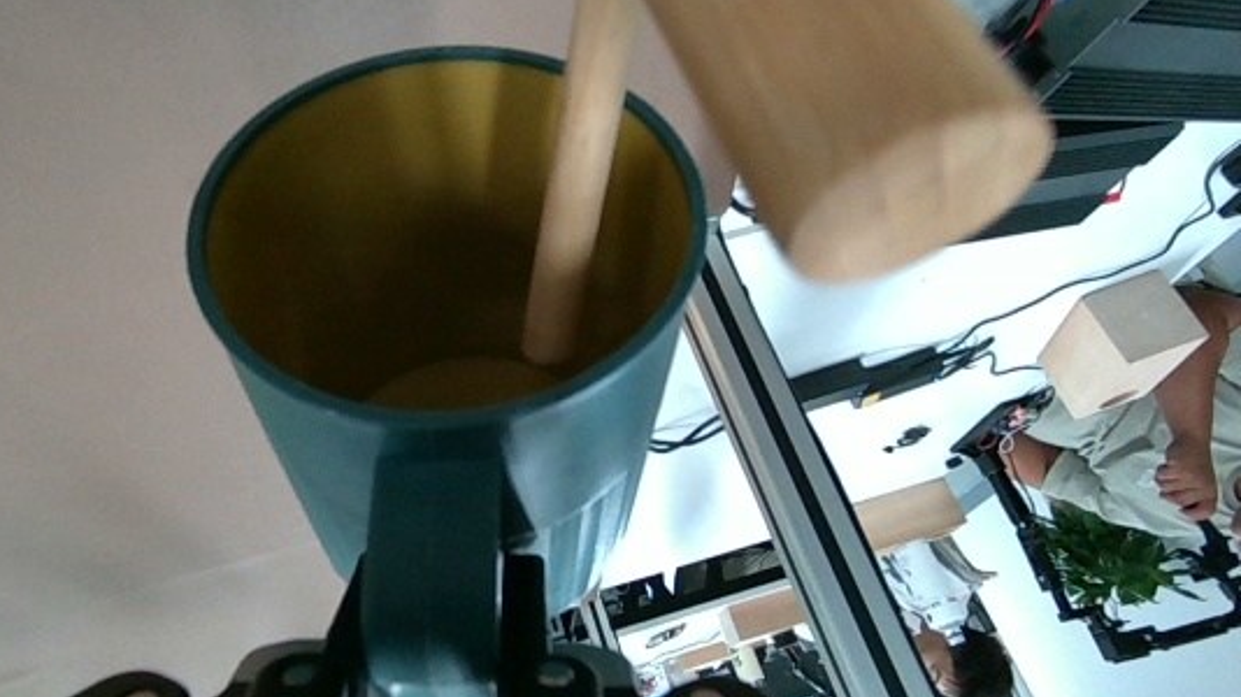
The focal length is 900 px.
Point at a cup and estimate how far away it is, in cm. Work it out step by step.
Location: (366, 219)
Endpoints: (367, 60), (599, 568)
Apparent size = sqrt((599 - 367)**2 + (568 - 60)**2) = 558 px
Physical size ~ 10.7 cm
Distance = focal length * physical size / apparent size = 900 * 10.7 / 558 = 17.3 cm
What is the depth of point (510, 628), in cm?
13.3
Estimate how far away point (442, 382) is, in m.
0.22
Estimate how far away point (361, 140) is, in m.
0.18
